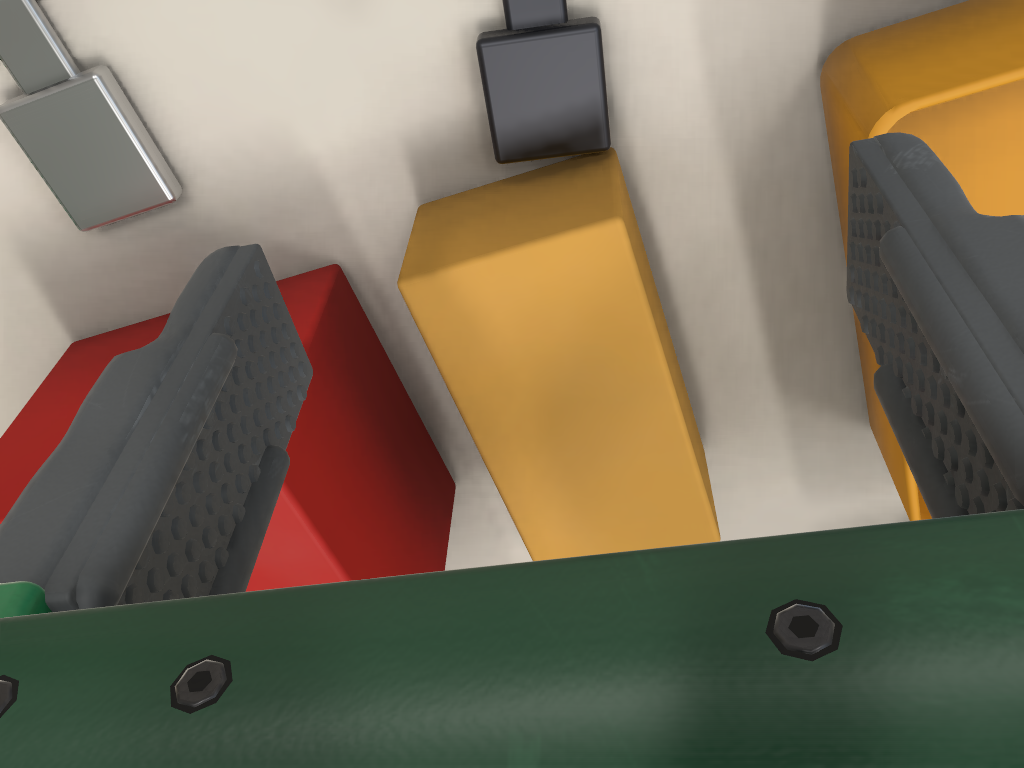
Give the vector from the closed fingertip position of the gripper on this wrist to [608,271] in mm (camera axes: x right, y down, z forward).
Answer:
(17, -8, 72)

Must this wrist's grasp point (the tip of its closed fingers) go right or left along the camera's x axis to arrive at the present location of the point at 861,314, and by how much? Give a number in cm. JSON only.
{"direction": "right", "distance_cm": 4.9}

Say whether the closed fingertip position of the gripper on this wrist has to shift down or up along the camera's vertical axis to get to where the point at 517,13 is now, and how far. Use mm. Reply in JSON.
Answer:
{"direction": "up", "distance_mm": 74}

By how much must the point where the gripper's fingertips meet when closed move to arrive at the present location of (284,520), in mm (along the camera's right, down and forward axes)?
(-62, 53, 67)

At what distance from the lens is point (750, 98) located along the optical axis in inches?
9.50

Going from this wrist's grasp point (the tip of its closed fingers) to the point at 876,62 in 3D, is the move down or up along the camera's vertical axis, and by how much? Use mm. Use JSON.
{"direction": "up", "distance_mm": 55}

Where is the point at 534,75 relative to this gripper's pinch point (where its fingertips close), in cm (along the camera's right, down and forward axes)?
(-0.1, -5.9, 7.9)

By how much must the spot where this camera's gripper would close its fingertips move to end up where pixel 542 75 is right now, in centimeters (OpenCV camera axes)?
(0.1, -5.9, 7.9)

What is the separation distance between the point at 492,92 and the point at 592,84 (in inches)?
1.02

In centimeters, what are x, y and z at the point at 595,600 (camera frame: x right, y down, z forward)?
(0.6, 1.6, 6.5)

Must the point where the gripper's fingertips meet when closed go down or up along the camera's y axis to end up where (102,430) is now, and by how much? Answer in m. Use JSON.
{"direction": "down", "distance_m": 0.026}

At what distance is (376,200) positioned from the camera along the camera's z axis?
264 mm

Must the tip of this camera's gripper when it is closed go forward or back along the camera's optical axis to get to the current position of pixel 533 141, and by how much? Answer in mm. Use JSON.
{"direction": "forward", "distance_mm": 90}

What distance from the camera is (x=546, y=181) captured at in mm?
246

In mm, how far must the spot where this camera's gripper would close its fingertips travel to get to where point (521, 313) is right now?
81

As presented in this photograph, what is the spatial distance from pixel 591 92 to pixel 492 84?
0.026 meters

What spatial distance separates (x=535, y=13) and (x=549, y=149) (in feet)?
0.113

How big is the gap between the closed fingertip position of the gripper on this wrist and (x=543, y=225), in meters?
0.076

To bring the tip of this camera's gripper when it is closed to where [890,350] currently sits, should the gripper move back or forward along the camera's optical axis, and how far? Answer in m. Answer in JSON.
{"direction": "back", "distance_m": 0.023}

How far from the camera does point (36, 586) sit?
93 millimetres
